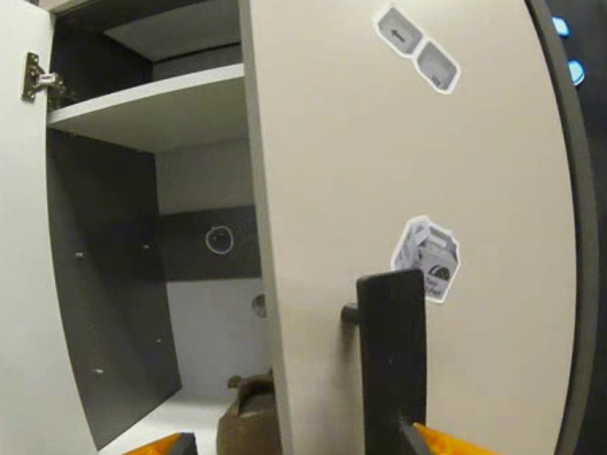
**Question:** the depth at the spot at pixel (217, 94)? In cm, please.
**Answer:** 40.5cm

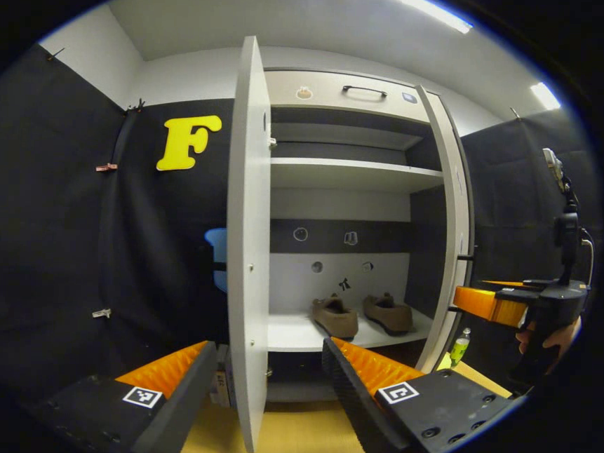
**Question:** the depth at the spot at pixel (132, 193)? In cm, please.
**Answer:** 74.2cm

